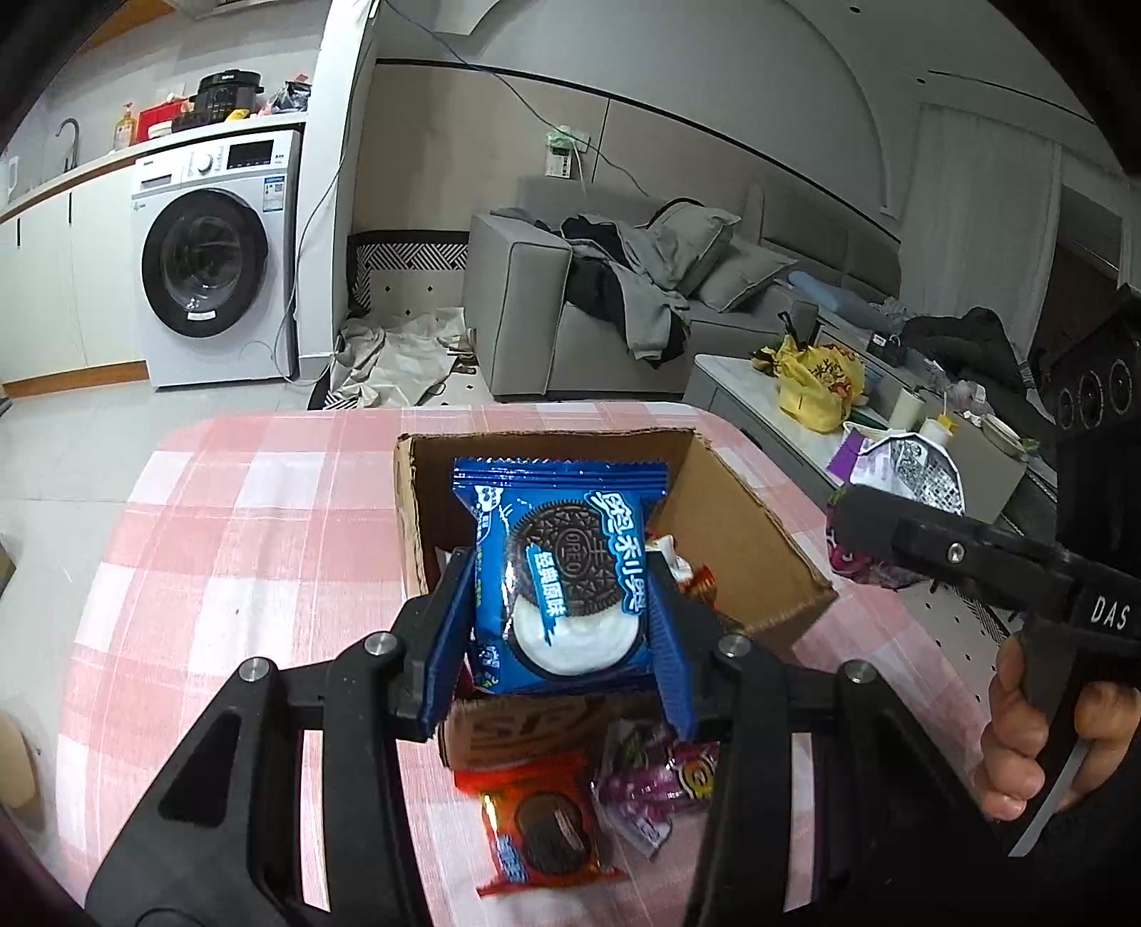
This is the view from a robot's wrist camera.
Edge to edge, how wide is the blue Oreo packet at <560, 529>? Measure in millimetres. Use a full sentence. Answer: A grasp on the blue Oreo packet at <560, 529> requires a jaw opening of about 45 mm.
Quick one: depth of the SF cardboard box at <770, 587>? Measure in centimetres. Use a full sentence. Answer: The SF cardboard box at <770, 587> sits 27.9 cm from the camera.
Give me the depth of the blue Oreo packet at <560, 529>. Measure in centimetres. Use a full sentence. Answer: In this image, the depth of the blue Oreo packet at <560, 529> is roughly 11.8 cm.
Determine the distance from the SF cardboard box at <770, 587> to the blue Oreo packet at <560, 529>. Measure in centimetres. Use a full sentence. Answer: The Euclidean distance from the SF cardboard box at <770, 587> to the blue Oreo packet at <560, 529> measures 23.2 cm.
